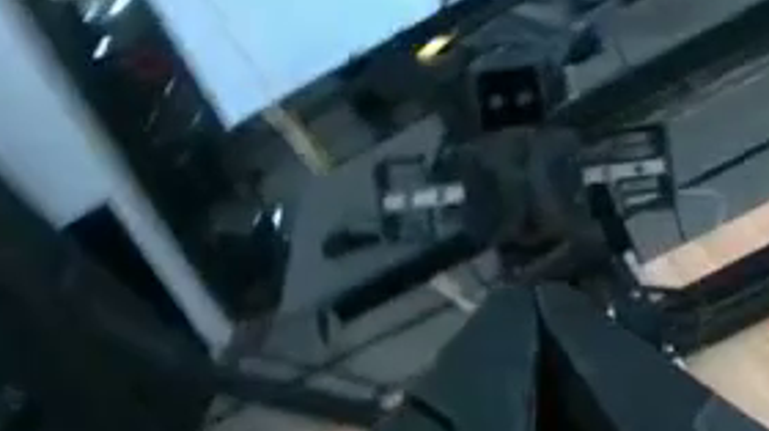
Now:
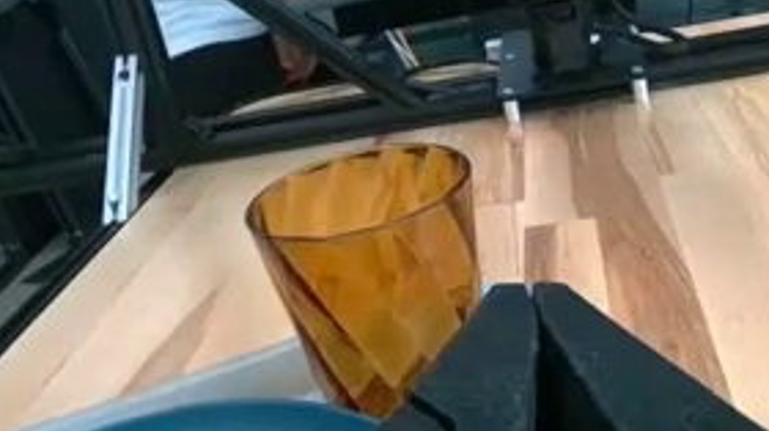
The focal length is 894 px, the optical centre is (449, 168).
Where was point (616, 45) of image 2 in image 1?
[634, 306]
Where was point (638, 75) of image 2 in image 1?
[669, 350]
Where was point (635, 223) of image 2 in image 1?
out of view
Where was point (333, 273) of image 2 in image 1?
out of view
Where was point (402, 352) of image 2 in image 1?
out of view
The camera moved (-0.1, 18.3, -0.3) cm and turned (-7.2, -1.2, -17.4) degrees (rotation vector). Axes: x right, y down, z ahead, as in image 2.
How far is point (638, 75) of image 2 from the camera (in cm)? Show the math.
In image 1: (669, 350)
Lens distortion: small
Without the rotation = (669, 350) rotated by (7.2, 1.2, 17.4) degrees = (637, 296)
Parallax in y = 296 - 75 = 221 px
Pixels from centre = 296 - 168 = 128 px
Depth = (focal length * move down - pixels from centre * move ahead) / parallax = (894 * 18.3 - 128 * (-0.3)) / 221 = (16360.2 - (-38.4)) / 221 = 16398.6 / 221 = 74.2 cm
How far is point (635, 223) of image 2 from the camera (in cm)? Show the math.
In image 1: out of view, so can't triangulate
Estimated depth ≈ 53.5 cm
